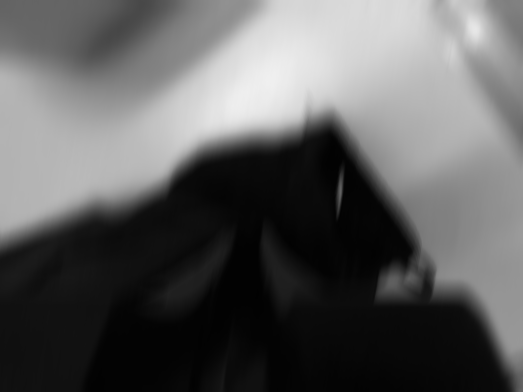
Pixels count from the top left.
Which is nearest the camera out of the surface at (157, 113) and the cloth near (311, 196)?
the cloth near (311, 196)

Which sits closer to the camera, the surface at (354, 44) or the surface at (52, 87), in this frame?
the surface at (354, 44)

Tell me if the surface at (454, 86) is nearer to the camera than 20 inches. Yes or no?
yes

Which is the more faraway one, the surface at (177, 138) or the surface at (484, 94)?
the surface at (177, 138)

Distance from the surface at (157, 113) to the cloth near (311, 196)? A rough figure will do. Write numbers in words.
seven inches

